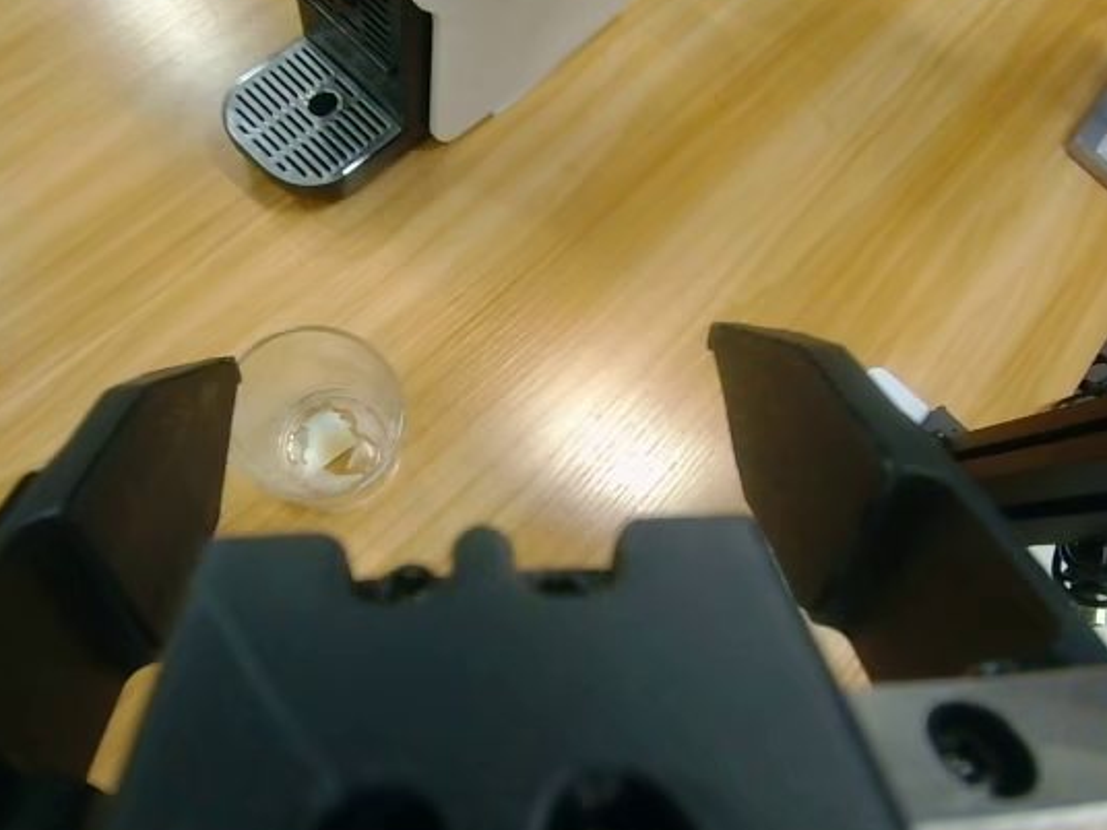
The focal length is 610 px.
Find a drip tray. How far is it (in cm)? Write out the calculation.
Position in the image: (300, 118)
Edges: (250, 72), (358, 170)
Size in pixels = √((358 − 250)² + (170 − 72)²) = 146 px
Actual size ≈ 8.5 cm
Distance = focal length × actual size / size in pixels = 610 × 8.5 / 146 = 35.5 cm
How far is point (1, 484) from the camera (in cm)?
29.8
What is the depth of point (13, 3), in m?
0.37
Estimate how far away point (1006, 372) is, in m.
0.37
